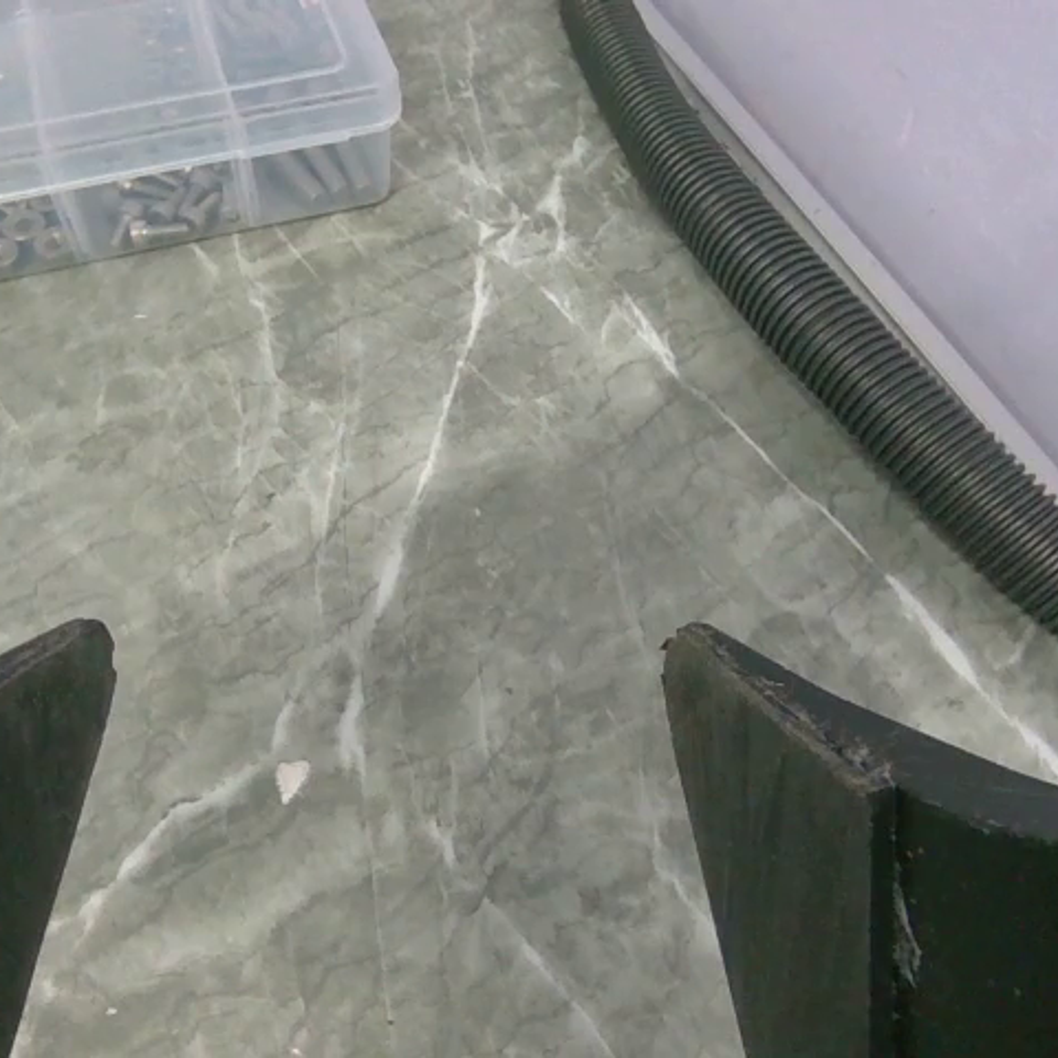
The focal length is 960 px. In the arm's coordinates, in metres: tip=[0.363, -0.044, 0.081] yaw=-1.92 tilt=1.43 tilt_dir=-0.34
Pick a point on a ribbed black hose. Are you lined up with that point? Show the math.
Ribbed black hose: pixel (884, 375)
Spot straight below the gripper: (405, 788)
Offset right in the image ≈ 0.122 m
Offset up in the image ≈ 0.101 m
Image right, in the arm's axes = (cos(yaw), sin(yaw)) = (cos(-1.92), sin(-1.92)) = (-0.342, -0.940)
Image up, in the arm's axes = (-sin(yaw), cos(yaw)) = (0.940, -0.342)
Move = offset right × image right + offset up × image up = 0.122 × (-0.342, -0.940) + 0.101 × (0.940, -0.342) = (0.053, -0.149) m
New position = tip + move = (0.363, -0.044) + (0.053, -0.149) = (0.416, -0.193) m
Distance to move = √(0.053² + (-0.149)²) = 0.158 m
Lined up (within 0.02 m)? 0.158 ≥ 0.02, so no
